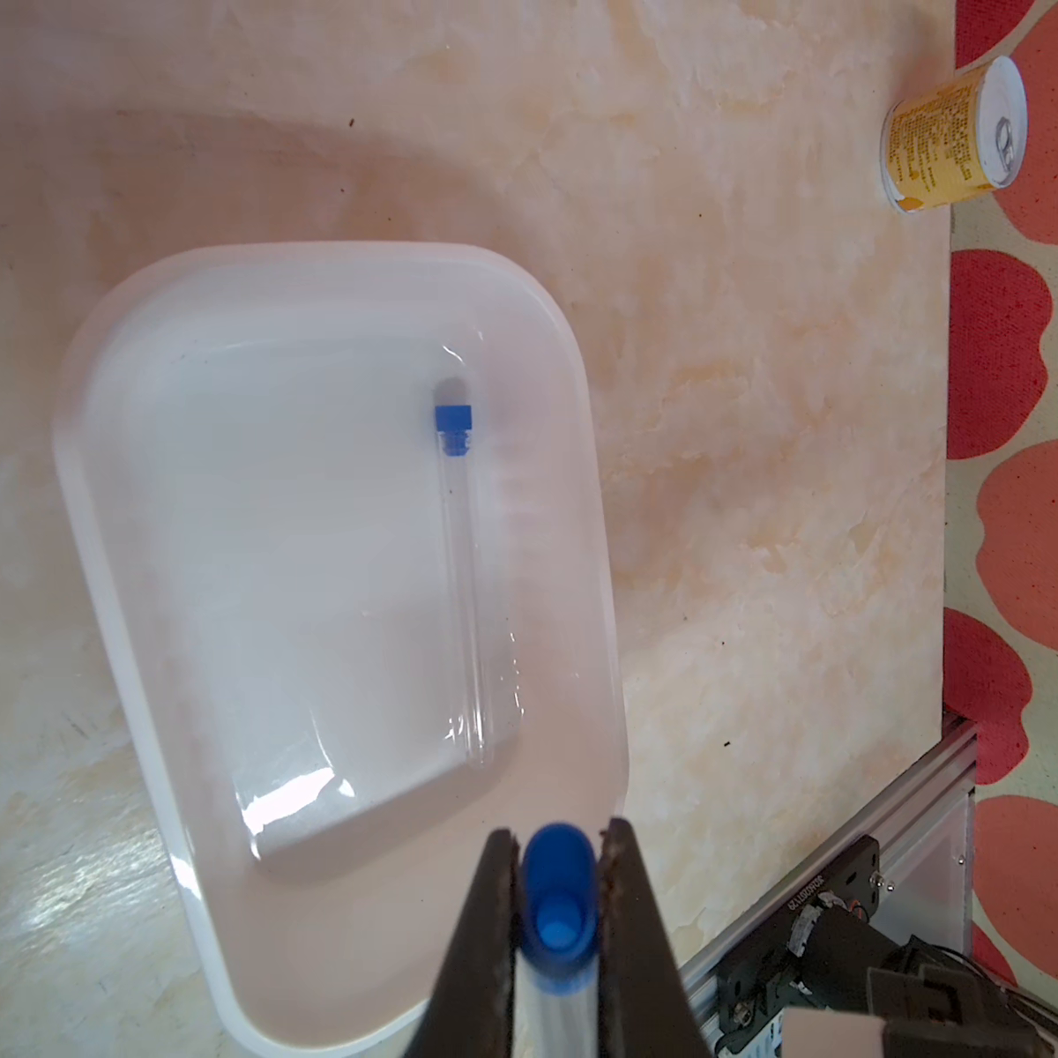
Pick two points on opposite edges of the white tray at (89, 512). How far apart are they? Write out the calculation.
Real span ~ 16.3 cm
Opposite edges: (118, 695), (609, 560)
Apparent span = sqrt((609 - 118)**2 + (695 - 560)**2) = 509 px
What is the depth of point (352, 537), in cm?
24.5
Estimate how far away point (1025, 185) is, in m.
0.520
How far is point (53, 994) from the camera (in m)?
0.207
